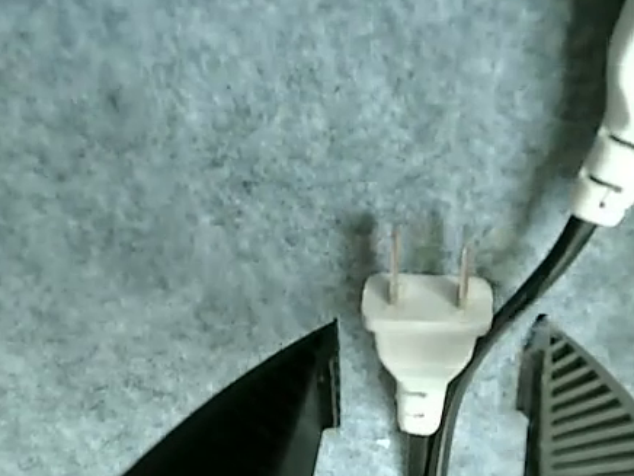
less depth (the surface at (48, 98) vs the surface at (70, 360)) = the surface at (48, 98)
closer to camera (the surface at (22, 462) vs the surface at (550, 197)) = the surface at (550, 197)
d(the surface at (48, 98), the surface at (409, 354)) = 8.0 cm
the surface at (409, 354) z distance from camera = 12.3 cm
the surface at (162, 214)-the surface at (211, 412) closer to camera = the surface at (211, 412)
